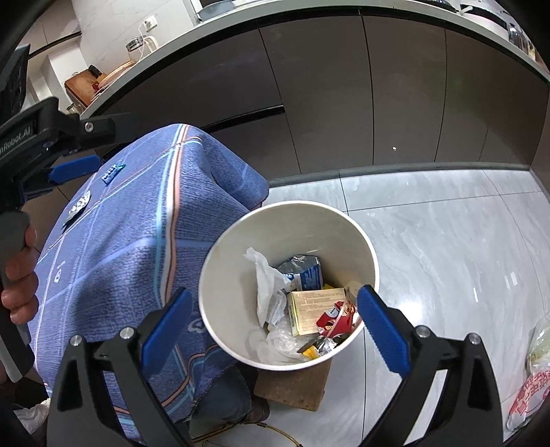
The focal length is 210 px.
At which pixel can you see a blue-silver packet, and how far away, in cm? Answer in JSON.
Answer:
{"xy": [304, 272], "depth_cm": 33.5}

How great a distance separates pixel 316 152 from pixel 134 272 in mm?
834

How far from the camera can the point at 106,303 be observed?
0.411 feet

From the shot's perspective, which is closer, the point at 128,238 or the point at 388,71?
the point at 128,238

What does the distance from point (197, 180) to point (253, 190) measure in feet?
0.643

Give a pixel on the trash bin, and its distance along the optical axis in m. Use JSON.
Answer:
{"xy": [220, 261], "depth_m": 0.262}

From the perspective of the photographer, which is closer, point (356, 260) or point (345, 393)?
point (356, 260)

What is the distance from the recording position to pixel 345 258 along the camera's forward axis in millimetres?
285

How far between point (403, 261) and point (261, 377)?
0.580 m

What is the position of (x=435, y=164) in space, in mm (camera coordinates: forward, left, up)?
(782, -781, 315)

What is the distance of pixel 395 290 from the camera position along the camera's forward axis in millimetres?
586

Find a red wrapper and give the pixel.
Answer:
(335, 320)

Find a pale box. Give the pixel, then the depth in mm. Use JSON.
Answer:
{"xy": [315, 309], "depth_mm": 322}

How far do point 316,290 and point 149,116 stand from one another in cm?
91.6

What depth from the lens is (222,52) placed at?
508 mm

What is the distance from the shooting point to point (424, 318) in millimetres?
501

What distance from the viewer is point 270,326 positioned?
34.2 centimetres

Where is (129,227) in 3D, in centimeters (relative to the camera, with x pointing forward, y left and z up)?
(17.1, 14.3, 0.1)

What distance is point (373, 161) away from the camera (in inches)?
33.05

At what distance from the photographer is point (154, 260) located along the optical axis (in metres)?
0.161

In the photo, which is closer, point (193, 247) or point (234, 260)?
point (193, 247)

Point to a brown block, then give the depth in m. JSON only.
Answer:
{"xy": [296, 389], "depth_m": 0.320}
